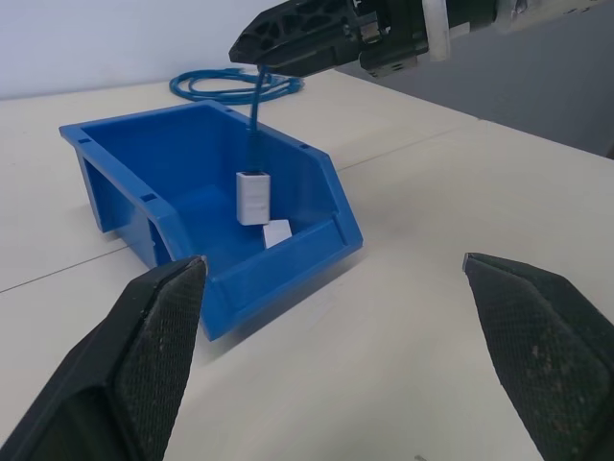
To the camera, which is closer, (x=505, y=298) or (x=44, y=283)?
(x=505, y=298)

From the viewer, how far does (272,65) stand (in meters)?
0.21

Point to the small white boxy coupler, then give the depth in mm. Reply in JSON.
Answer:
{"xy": [252, 197], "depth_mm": 282}

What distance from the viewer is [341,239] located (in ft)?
0.89

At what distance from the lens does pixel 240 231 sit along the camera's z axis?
1.019 feet

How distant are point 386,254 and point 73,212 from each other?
266 mm

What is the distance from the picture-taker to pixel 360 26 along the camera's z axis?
18.3cm

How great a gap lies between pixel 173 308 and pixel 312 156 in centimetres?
20.0

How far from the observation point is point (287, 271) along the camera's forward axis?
242 mm

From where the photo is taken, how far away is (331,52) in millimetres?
194

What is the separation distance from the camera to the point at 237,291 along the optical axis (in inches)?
8.61

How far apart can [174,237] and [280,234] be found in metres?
0.11

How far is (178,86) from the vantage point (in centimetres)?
63.1

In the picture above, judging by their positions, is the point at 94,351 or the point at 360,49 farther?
the point at 360,49

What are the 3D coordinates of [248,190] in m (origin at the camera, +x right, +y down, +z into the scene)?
(-0.043, -0.030, 0.278)

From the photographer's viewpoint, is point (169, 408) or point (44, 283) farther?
point (44, 283)

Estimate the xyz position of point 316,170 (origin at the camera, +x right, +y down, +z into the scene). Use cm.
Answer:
(0.6, -4.3, 26.7)
